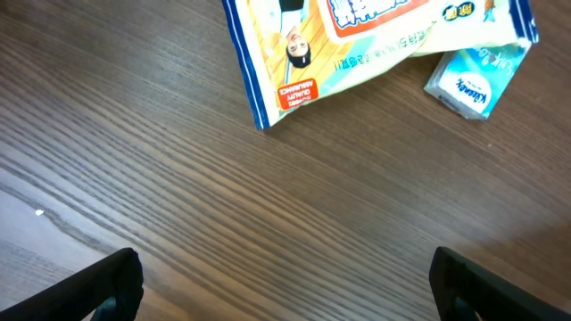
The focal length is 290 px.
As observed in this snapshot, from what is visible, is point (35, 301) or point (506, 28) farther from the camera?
point (506, 28)

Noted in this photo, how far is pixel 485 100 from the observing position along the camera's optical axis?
23.2cm

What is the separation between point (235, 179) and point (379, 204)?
13.0 cm

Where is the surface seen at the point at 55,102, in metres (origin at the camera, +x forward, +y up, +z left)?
(0.233, 0.048, 0.187)

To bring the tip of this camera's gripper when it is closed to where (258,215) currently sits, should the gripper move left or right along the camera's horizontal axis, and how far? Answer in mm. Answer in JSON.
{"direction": "left", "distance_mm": 23}

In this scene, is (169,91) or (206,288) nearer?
(169,91)

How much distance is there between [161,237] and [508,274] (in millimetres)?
328

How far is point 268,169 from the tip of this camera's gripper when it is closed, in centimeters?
15.9

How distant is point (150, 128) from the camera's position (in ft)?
0.788

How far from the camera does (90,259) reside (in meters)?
0.248

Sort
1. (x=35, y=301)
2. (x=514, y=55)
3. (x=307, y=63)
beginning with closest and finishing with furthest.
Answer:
1. (x=35, y=301)
2. (x=307, y=63)
3. (x=514, y=55)

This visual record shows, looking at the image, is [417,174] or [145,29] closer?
[145,29]

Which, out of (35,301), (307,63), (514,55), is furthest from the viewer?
(514,55)

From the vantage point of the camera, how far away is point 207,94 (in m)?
0.241

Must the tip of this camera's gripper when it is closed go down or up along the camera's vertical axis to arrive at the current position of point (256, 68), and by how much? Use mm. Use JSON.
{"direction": "up", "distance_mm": 101}

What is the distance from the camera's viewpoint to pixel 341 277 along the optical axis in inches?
10.50

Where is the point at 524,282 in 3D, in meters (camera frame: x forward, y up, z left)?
(0.281, -0.119, -0.234)

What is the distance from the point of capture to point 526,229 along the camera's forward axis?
0.275 metres

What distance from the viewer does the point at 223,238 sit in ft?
0.835

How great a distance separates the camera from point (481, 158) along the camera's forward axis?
10.41 inches

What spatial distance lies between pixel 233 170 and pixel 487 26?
22.3 centimetres

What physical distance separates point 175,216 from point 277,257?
0.316 ft

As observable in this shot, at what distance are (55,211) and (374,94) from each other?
28.9cm

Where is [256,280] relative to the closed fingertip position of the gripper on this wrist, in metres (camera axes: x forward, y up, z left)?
(0.166, -0.074, 0.026)

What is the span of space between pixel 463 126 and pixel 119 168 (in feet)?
0.993

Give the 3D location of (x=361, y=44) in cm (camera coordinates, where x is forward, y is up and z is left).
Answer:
(21.3, 8.6, -5.6)

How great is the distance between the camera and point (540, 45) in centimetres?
25.8
